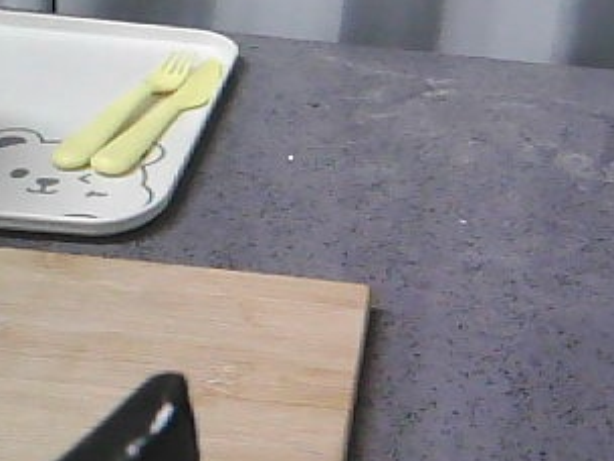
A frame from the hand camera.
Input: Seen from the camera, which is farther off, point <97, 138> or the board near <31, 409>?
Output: point <97, 138>
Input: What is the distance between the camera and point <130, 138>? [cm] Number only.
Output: 59.5
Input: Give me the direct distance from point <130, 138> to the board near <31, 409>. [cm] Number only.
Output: 23.4
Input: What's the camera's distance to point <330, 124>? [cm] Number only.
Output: 64.3
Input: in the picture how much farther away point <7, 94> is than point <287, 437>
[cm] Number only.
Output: 26.9
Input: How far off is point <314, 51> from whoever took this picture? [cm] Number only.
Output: 74.9
